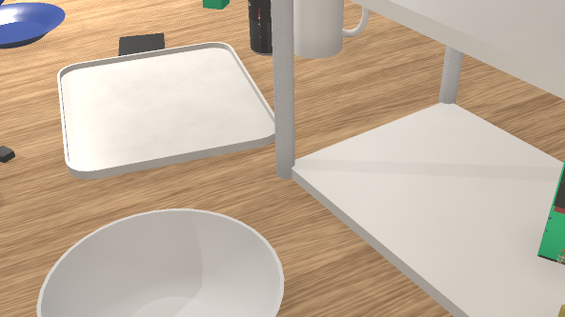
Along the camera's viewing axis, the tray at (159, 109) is 81.7 cm out.
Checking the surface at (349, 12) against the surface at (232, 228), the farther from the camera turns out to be the surface at (349, 12).
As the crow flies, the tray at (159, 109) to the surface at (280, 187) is 22.3 cm.
